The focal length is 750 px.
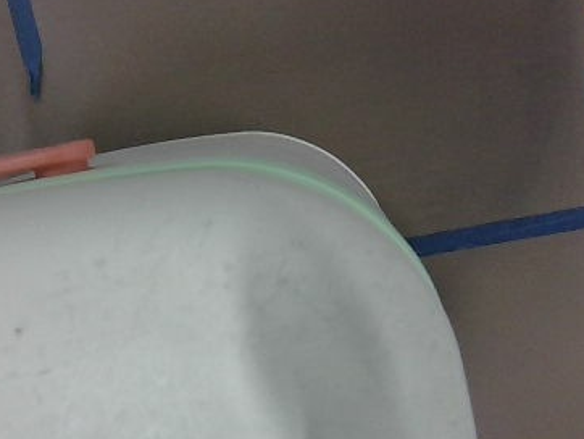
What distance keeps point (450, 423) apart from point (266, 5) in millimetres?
210

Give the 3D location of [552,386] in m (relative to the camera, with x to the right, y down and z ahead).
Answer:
(0.123, 0.079, 0.353)

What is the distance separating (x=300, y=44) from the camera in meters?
0.33

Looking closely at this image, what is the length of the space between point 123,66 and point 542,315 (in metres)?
0.22

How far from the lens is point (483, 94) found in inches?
12.87

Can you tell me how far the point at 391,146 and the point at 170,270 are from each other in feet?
0.63

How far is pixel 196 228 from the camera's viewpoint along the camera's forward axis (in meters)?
0.16

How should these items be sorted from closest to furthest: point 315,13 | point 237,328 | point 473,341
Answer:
1. point 237,328
2. point 315,13
3. point 473,341

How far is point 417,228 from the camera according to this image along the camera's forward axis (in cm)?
34.0

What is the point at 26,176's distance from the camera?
200mm

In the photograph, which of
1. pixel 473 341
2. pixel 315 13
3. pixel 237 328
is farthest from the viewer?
pixel 473 341

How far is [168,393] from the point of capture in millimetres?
162

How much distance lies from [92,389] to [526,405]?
25.4 centimetres

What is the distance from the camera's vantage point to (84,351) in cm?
16.2

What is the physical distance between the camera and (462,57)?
1.063 ft

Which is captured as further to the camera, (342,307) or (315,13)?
(315,13)

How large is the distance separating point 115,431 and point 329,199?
70mm

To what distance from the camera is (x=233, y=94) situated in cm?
33.0

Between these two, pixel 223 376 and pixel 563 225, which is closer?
pixel 223 376

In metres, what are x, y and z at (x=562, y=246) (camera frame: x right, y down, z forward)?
(0.122, 0.012, 0.340)

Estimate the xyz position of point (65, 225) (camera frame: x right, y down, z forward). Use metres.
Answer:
(-0.050, 0.001, 0.164)

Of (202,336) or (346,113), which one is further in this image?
(346,113)

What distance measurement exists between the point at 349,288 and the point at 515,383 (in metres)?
0.22
